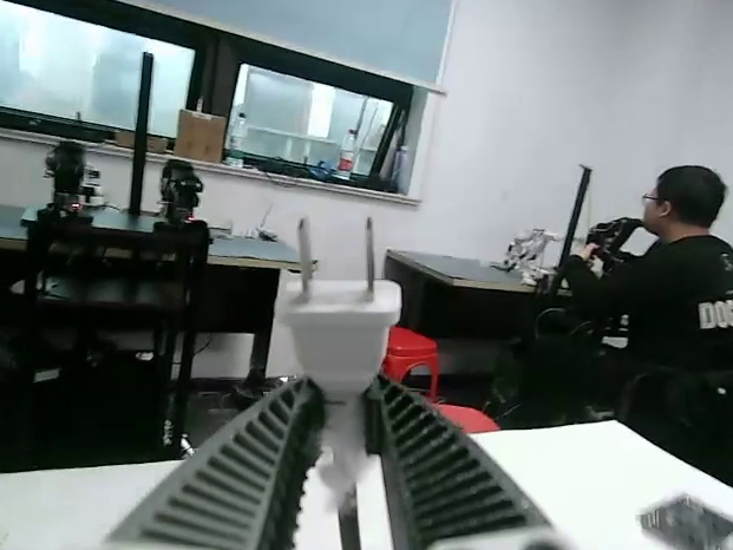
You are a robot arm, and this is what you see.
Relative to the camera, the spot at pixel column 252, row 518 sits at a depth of 8 centimetres.
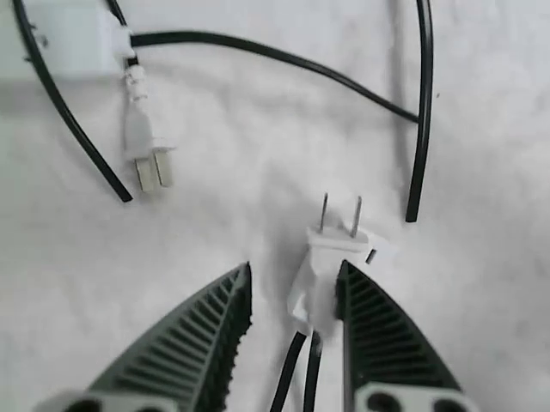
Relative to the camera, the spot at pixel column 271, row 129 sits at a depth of 17 centimetres.
